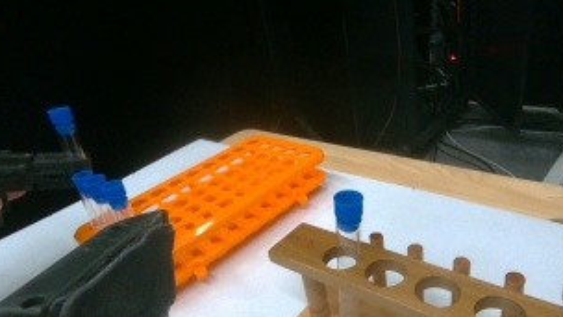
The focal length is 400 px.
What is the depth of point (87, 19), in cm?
103.7
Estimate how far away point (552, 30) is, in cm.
180.7
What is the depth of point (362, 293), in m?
0.215
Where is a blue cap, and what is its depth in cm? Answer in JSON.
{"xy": [349, 199], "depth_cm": 21.5}
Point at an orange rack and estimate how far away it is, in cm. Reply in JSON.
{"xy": [239, 190], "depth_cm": 40.5}
